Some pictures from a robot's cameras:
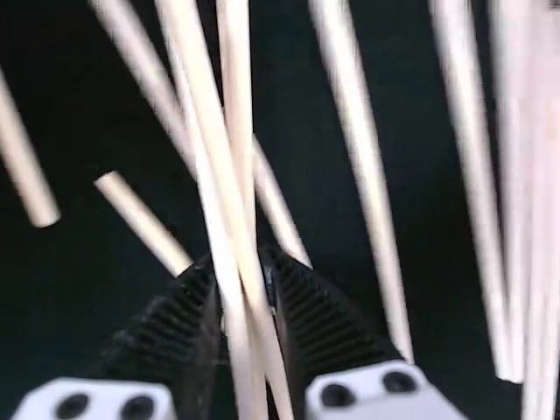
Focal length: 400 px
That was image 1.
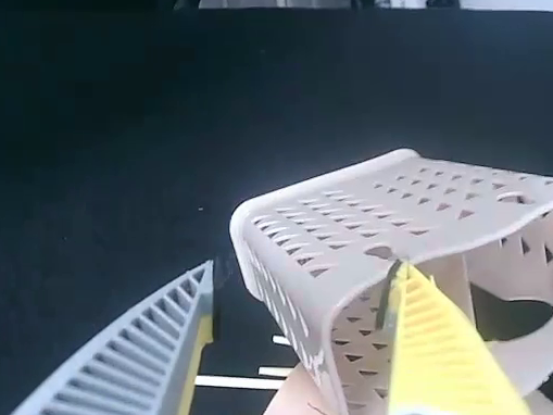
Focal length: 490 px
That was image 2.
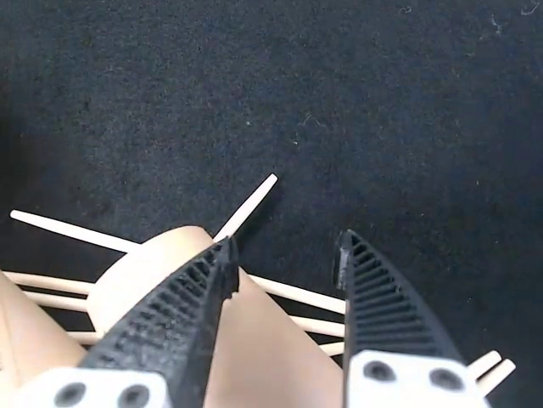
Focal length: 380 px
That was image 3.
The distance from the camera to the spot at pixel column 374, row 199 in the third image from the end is 5.1 inches.
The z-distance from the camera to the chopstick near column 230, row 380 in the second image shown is 12.6 inches.
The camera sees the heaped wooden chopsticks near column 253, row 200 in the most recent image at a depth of 7.7 inches.
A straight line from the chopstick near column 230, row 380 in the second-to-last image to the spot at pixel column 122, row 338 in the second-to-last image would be 9.3 inches long.
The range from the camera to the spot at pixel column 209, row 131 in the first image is 4.2 inches.
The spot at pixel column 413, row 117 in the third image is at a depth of 7.6 inches.
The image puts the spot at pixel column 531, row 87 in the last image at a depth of 7.5 inches.
